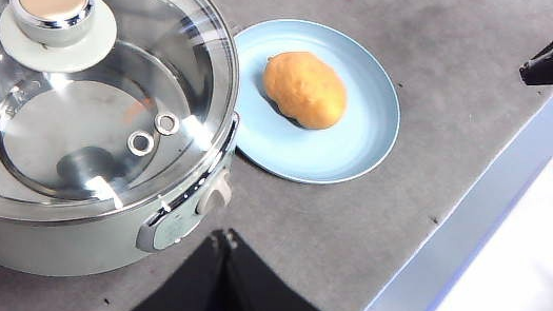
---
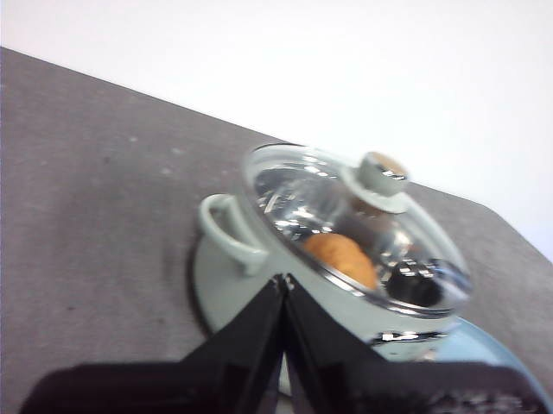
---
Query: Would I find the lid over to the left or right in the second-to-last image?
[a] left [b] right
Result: [a]
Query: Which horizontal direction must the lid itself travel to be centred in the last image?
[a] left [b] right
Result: [a]
